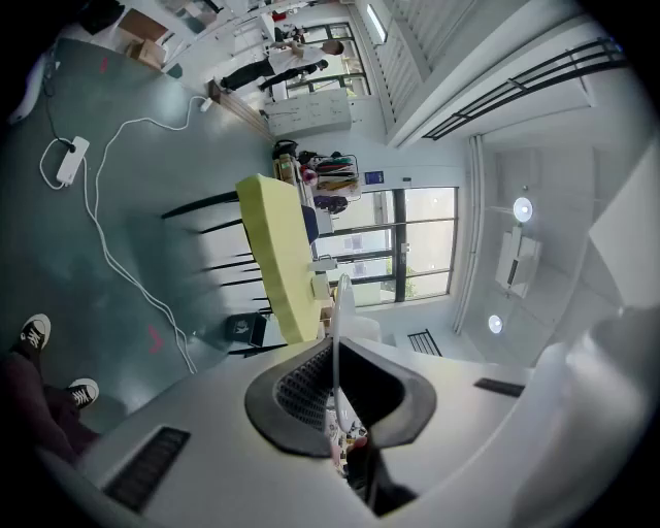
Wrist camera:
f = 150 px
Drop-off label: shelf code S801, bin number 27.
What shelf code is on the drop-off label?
The shelf code on the label is S801.

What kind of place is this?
An indoor room, like a workshop or studio.

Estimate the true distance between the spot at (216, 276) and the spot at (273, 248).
approx. 32.3 inches

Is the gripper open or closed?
I can't tell for sure, because the gripper's jaws aren't clearly visible.

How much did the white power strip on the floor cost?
Can't tell from the photo.

